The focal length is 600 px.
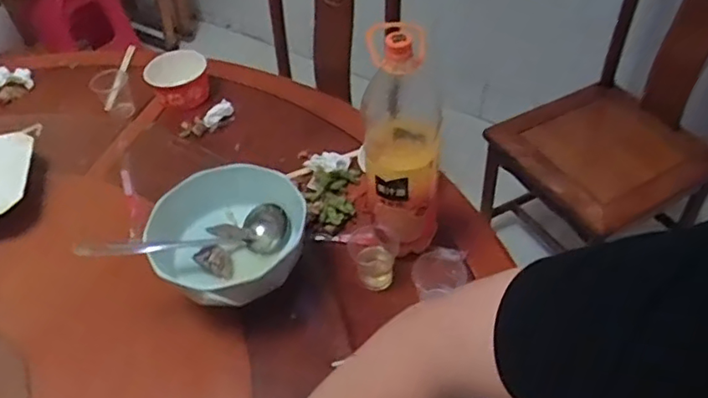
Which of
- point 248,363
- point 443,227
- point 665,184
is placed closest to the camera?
point 248,363

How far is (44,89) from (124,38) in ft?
4.105

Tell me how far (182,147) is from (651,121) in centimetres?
105.4

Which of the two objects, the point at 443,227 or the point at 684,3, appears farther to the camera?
the point at 684,3

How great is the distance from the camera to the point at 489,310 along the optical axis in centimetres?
36.0

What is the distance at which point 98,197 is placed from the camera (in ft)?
3.186

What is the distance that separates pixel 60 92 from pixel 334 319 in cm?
82.6

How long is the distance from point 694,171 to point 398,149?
3.107 ft

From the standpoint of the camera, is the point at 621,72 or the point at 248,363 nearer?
the point at 248,363

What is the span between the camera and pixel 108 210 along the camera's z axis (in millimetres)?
960

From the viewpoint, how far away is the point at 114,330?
79.0 cm

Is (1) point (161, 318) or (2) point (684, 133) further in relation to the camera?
(2) point (684, 133)

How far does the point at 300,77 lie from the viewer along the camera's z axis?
2.055m

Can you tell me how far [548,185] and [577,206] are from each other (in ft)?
0.341

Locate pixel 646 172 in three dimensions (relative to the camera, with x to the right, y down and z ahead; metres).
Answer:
(0.649, -0.059, 1.329)

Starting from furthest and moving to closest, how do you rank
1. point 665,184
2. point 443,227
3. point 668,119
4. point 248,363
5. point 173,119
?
1. point 668,119
2. point 665,184
3. point 173,119
4. point 443,227
5. point 248,363

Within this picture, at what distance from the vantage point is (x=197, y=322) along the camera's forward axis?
0.774 m

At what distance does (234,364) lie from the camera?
29.16 inches

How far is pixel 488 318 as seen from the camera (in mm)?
360

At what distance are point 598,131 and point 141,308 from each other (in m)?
1.070

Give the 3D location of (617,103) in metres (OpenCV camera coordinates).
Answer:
(0.645, -0.235, 1.466)

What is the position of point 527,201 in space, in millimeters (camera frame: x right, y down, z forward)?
(471, 6, 1622)

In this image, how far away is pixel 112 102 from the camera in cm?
111.1
